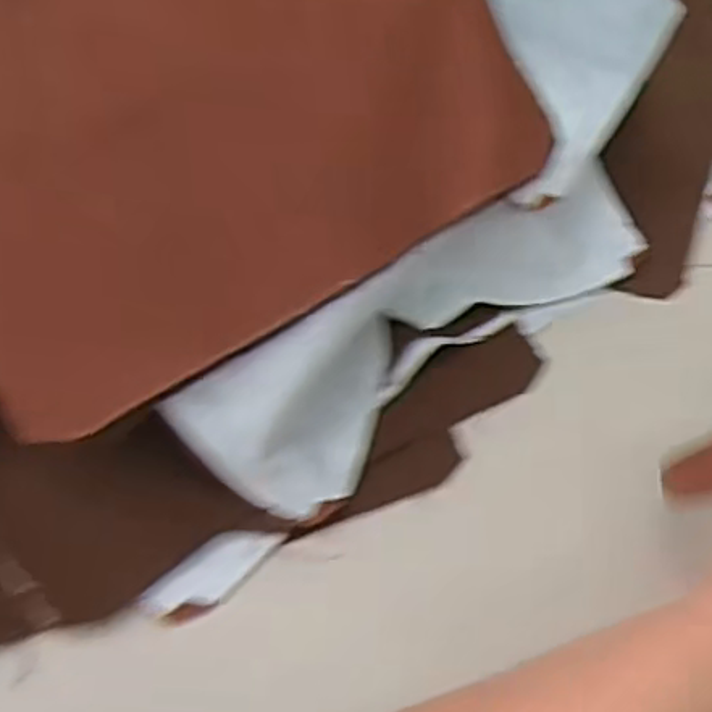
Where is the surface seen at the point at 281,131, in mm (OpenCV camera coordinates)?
(-27, -86, 374)

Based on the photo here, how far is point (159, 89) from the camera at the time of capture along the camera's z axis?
371mm

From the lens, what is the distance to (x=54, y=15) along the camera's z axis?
386 mm

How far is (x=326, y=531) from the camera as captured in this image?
0.38 m

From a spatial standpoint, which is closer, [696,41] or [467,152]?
[467,152]

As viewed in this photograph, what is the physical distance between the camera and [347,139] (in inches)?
15.02

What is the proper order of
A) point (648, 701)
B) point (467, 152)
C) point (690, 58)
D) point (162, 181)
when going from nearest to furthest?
1. point (648, 701)
2. point (162, 181)
3. point (467, 152)
4. point (690, 58)

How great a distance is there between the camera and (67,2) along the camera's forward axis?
0.39m

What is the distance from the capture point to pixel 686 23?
0.54 m

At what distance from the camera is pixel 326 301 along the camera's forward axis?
1.246ft

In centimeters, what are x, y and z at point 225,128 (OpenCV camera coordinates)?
(-4.8, -8.5, 36.9)

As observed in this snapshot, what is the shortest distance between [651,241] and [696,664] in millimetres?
237

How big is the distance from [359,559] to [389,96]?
0.609ft

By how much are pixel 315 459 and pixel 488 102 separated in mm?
169

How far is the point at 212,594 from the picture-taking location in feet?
1.20

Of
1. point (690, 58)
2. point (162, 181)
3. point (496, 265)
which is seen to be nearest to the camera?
point (162, 181)

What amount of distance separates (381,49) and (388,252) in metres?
0.08

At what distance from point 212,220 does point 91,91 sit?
0.07 m

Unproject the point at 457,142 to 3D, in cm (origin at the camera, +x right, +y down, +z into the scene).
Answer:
(4.4, -9.0, 40.3)

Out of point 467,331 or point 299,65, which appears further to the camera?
point 467,331

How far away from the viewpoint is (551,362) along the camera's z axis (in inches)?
16.91

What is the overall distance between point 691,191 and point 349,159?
0.20 m

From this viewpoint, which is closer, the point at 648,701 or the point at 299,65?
the point at 648,701
